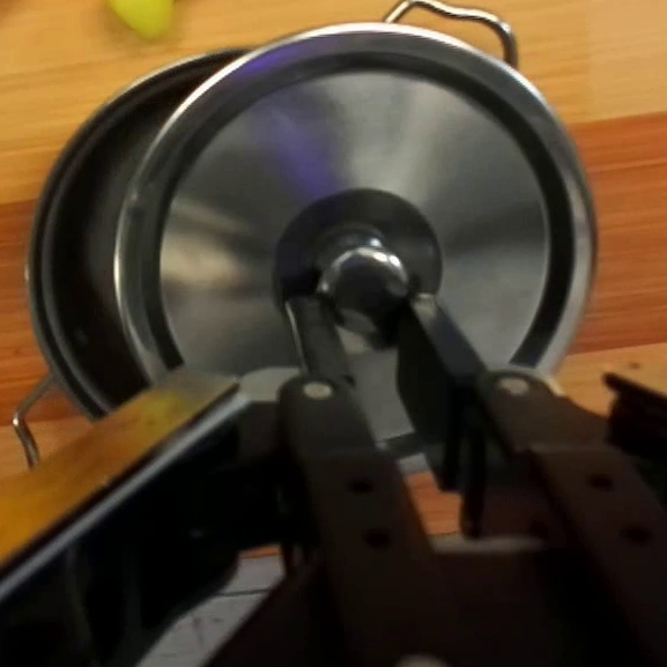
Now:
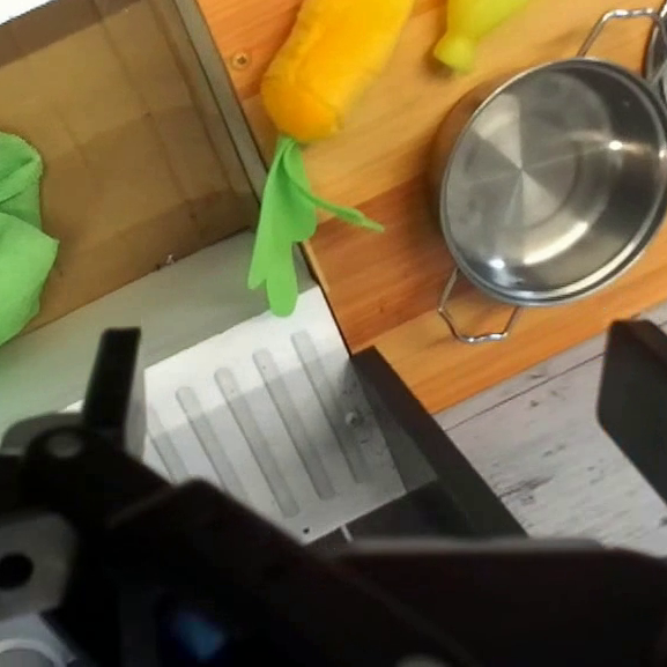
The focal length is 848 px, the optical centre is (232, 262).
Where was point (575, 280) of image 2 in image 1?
hidden
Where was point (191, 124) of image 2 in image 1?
out of view
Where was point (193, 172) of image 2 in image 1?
out of view
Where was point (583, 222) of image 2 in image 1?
hidden
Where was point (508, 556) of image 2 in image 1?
on the gripper
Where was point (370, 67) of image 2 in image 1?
out of view
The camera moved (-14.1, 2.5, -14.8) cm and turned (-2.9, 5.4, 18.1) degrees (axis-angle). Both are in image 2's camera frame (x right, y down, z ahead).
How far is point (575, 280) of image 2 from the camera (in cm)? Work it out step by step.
In image 1: hidden, so can't triangulate
Estimated depth ~ 34.7 cm
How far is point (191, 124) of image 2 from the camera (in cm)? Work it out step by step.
In image 1: out of view, so can't triangulate
Estimated depth ~ 41.7 cm
